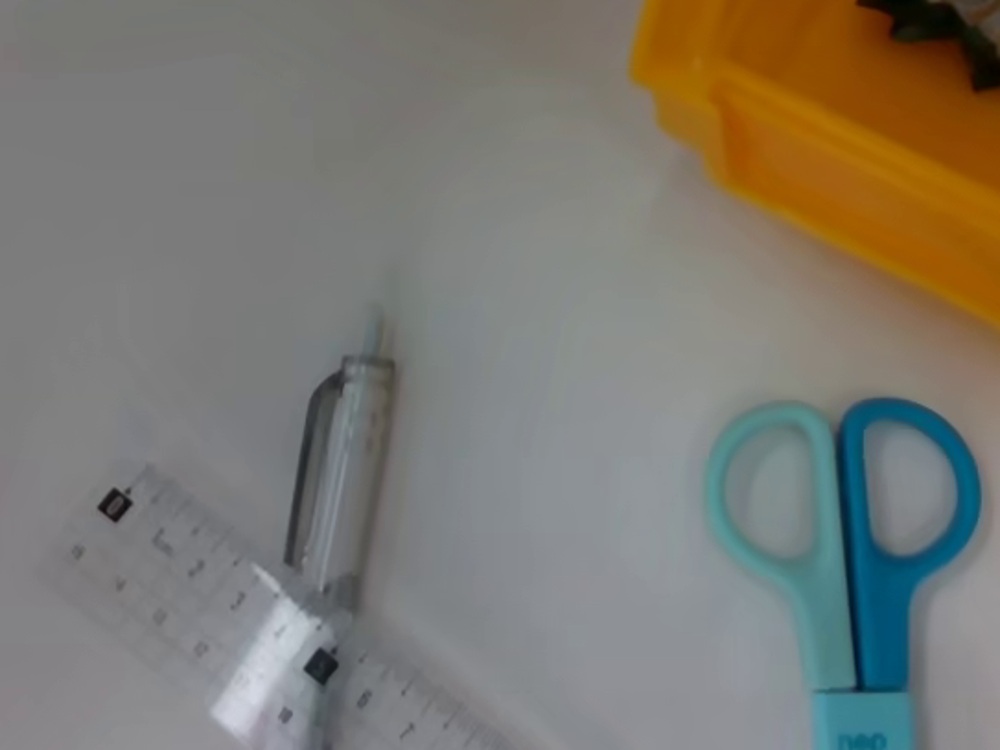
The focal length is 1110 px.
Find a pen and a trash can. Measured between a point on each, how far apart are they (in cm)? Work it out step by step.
Pen: at (341, 463), depth ≈ 22.4 cm
Trash can: at (884, 142), depth ≈ 17.6 cm
Gap in the image plane ≈ 11.2 cm
Depth gap = 22.4 − 17.6 = 4.8 cm
Distance = √(gap in the image plane² + depth gap²) = √(11.2² + 4.8²) = 12.2 cm
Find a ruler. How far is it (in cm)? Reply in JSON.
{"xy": [242, 649], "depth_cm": 21.7}
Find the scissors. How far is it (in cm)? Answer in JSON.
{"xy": [848, 511], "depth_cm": 21.8}
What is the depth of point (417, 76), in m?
0.25
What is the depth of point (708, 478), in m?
0.22
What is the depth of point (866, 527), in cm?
21.7
